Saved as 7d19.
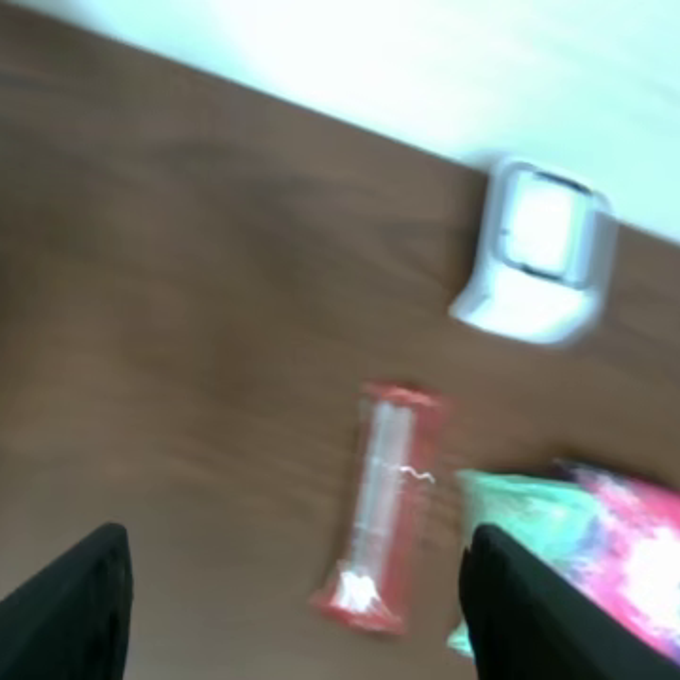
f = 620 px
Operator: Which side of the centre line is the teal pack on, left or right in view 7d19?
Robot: Right
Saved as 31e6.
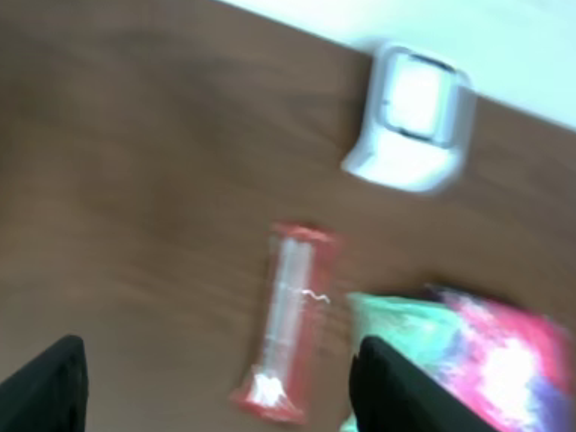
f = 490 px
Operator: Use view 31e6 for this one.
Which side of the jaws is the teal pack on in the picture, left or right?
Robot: Right
